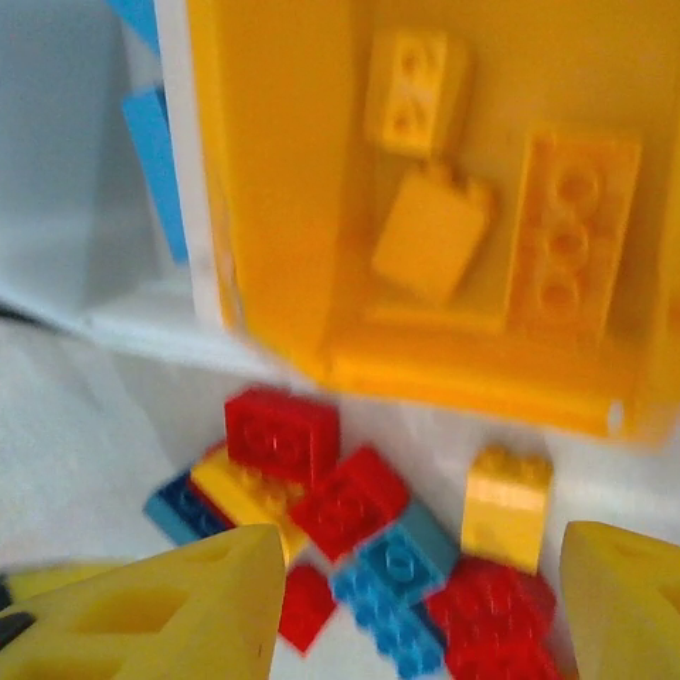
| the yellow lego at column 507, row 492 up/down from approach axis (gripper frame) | down: 2.8 inches |
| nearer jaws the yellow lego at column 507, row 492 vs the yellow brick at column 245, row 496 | the yellow lego |
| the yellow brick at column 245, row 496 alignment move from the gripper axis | left: 3.0 inches, then down: 4.0 inches |
